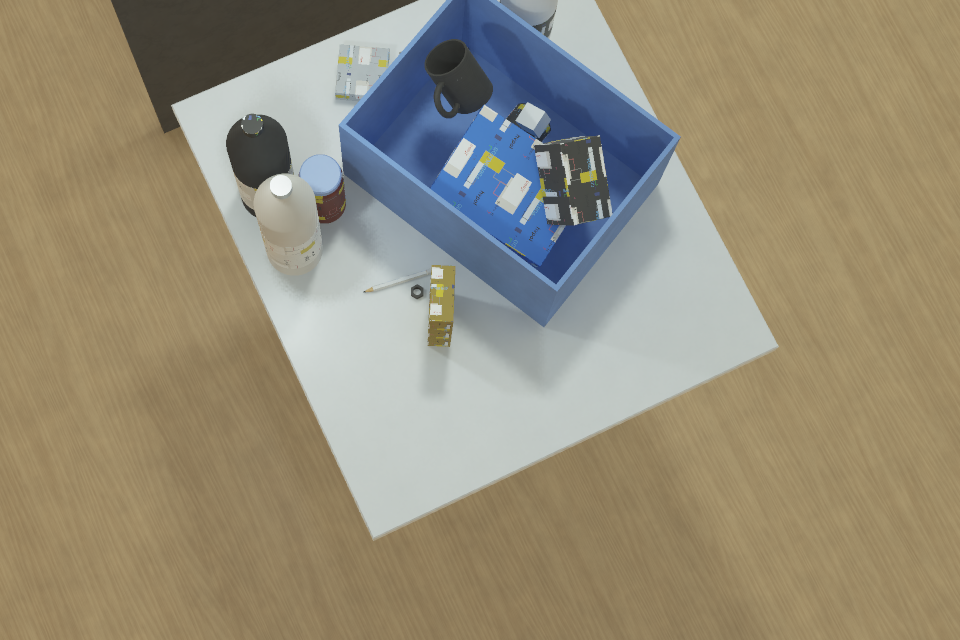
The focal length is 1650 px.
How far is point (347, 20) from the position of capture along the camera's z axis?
136.13 inches

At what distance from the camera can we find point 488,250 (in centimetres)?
240.8

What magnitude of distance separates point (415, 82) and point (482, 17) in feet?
0.496

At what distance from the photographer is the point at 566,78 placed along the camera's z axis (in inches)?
98.31

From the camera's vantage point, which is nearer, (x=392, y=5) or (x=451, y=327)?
(x=451, y=327)

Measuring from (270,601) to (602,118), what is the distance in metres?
1.345

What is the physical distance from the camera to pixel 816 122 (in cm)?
364.7

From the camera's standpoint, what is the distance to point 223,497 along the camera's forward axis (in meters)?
3.389

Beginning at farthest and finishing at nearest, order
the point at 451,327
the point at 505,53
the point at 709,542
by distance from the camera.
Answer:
the point at 709,542
the point at 505,53
the point at 451,327

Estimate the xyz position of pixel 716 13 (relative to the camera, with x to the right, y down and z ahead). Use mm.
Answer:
(531, -688, 3698)

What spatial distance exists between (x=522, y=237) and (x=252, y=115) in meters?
0.442

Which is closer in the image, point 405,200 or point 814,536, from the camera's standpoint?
point 405,200

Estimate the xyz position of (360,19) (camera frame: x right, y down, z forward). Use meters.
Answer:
(-0.253, -0.635, 3.484)

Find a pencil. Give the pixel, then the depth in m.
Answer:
(399, 280), 2.558 m

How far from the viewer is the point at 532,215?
245.0 centimetres

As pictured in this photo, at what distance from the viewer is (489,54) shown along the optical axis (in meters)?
2.626

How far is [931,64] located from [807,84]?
11.35 inches

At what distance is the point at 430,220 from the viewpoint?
8.155ft
